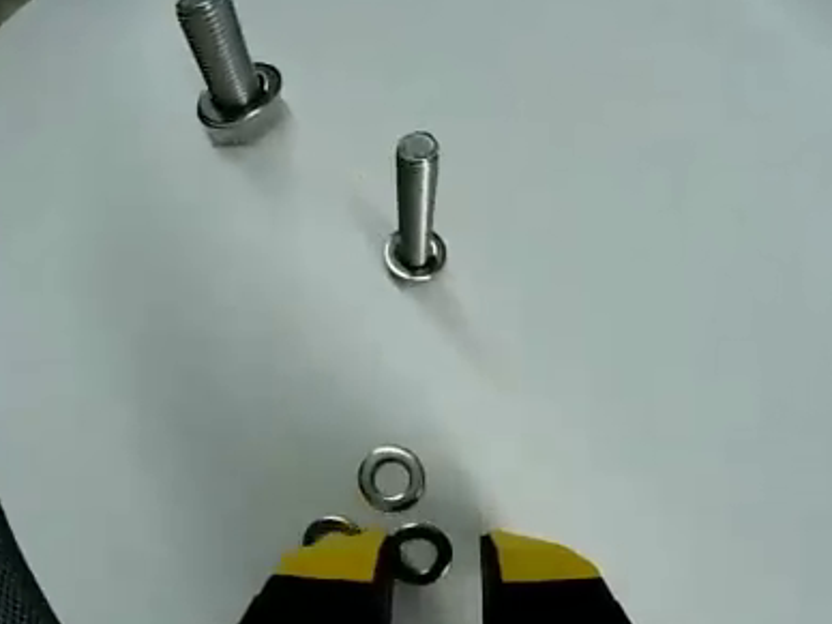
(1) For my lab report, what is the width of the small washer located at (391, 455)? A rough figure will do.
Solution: Around 2 cm
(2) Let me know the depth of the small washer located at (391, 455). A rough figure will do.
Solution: Around 13 cm
